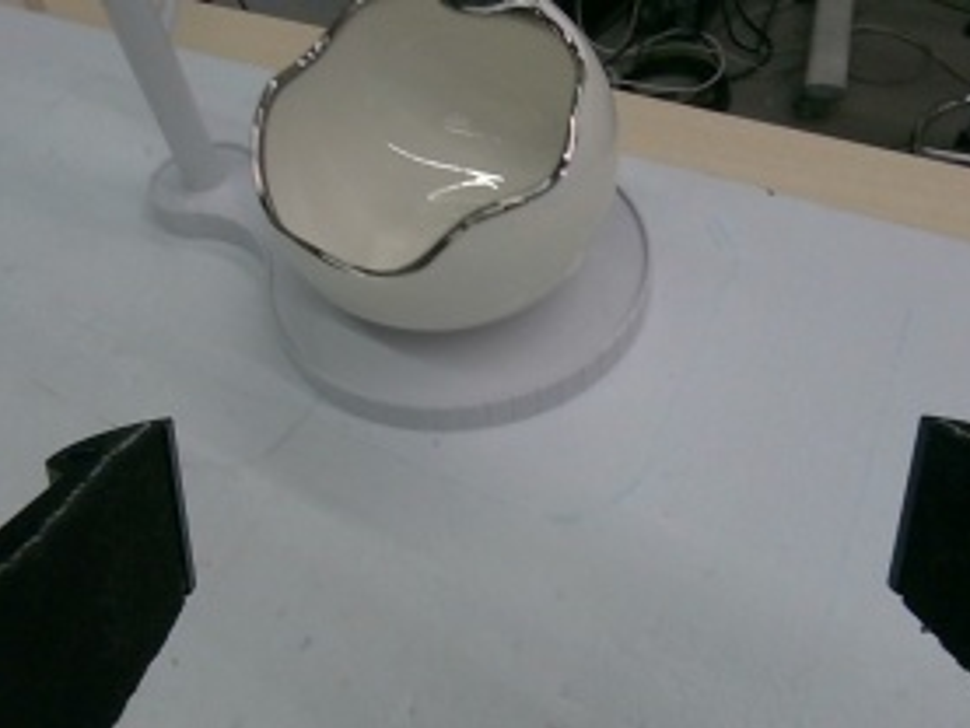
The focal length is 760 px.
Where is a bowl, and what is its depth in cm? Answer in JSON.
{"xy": [435, 152], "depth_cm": 32.5}
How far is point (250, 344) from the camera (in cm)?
33.2
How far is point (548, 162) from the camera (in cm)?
30.4
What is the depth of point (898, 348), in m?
0.300
